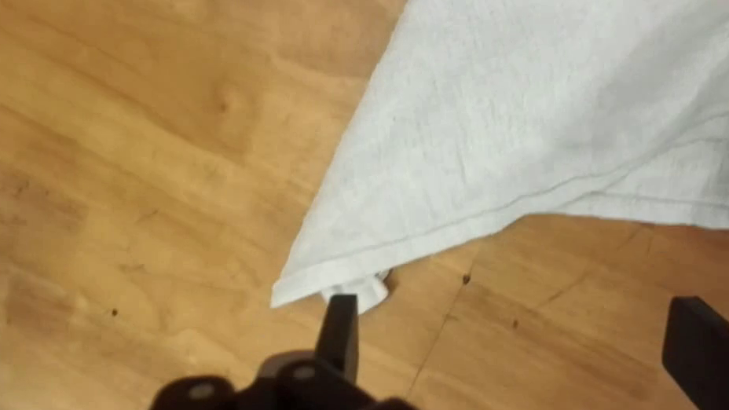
- Tell me the distance from the viewpoint to pixel [445, 115]. Report lengths in centimeters.
= 31.3
- Calculate the distance from pixel [459, 188] to pixel [612, 96]. Report lengths in centimeters.
= 9.2
- Find out if pixel [459, 188] is farther than 60 centimeters from the camera
= no
- What's the camera's distance to pixel [612, 96] (centimeters)?
= 29.2
- am i right that pixel [497, 54] is further from camera than pixel [413, 349]
= no
